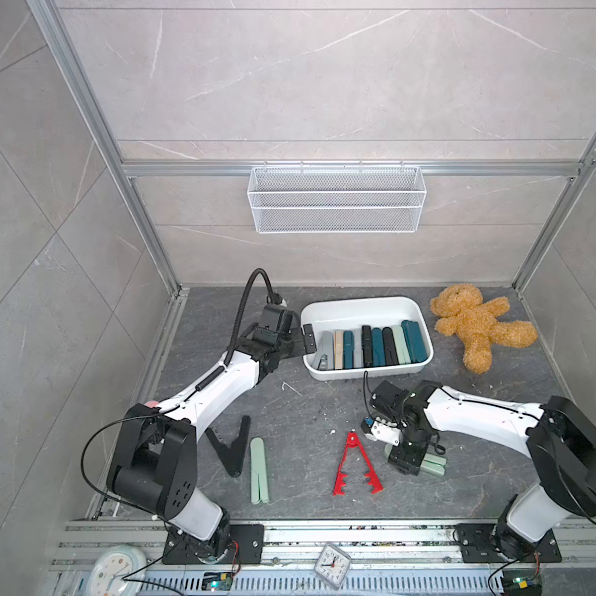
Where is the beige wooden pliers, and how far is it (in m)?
(338, 334), 1.059 m
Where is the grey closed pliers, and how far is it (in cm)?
(358, 337), 105.0 cm
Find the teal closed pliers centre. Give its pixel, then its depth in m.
(347, 357), 1.008 m
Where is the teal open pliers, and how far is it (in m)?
(376, 333), 1.067 m
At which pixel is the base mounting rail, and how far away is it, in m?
(352, 558), 0.742 m
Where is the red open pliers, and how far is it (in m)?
(352, 440), 0.873 m
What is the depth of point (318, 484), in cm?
83.2
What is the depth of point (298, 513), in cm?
79.2
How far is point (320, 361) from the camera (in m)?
1.02
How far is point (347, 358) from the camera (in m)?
1.01
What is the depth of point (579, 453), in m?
0.48
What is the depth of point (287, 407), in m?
0.95
